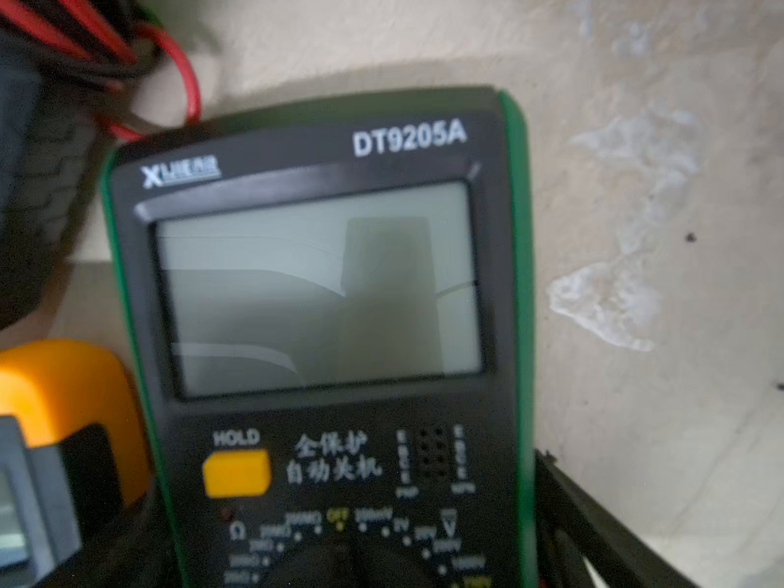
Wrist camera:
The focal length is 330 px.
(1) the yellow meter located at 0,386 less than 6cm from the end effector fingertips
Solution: no
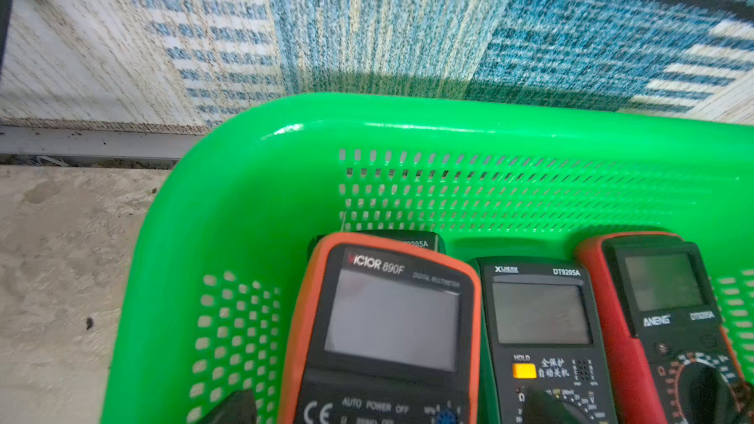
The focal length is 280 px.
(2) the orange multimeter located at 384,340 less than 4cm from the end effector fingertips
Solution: yes
